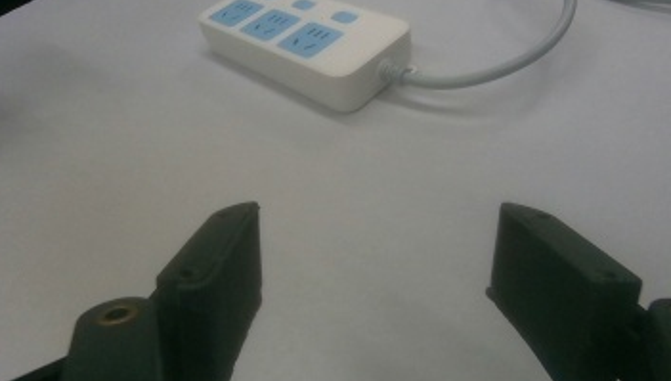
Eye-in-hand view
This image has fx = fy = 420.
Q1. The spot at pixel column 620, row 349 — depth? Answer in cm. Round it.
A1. I'd say 7 centimetres.

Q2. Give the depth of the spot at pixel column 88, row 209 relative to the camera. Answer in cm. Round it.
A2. 25 centimetres from the camera.

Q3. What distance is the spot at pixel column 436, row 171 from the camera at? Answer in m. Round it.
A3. I'd say 0.22 metres.

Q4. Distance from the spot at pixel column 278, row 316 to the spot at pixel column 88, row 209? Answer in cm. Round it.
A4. I'd say 15 centimetres.

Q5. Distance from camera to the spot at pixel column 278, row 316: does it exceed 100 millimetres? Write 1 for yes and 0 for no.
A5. 1

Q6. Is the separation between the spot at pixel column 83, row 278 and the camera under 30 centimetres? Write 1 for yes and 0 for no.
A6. 1

